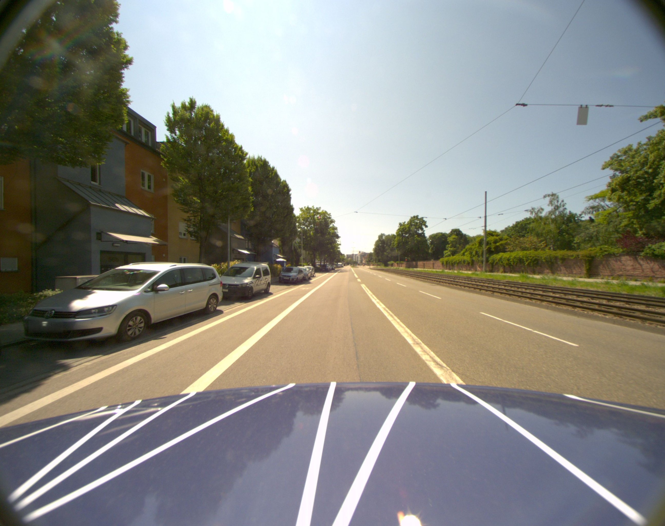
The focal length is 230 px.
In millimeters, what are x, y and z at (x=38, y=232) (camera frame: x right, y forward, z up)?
(-12209, 9658, 1376)

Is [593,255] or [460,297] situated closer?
[460,297]

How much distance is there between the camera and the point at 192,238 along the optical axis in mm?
19401

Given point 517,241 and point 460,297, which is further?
point 517,241

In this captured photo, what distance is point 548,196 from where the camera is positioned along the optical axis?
40438mm

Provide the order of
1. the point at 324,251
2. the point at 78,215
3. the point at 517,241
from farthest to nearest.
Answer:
the point at 324,251
the point at 517,241
the point at 78,215

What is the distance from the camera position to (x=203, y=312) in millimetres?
7534

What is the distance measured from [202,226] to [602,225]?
52.9 m

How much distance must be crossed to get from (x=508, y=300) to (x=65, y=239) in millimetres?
18712

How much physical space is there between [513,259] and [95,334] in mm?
35911

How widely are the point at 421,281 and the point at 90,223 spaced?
2074cm

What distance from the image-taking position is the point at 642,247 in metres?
17.0

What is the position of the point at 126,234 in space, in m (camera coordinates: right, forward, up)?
(-9.79, 11.03, 1.47)

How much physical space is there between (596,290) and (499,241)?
2197cm

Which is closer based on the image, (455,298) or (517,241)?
(455,298)

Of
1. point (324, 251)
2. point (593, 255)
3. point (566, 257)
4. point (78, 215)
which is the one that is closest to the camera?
point (78, 215)

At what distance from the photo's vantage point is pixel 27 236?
9469 mm

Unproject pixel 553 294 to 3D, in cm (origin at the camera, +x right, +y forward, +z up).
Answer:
(1123, 1195, -145)

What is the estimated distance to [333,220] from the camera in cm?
5349

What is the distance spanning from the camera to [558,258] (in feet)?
75.8

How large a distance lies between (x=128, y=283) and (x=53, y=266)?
636cm

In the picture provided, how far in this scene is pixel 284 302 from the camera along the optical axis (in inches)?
431

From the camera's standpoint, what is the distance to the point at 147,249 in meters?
12.1
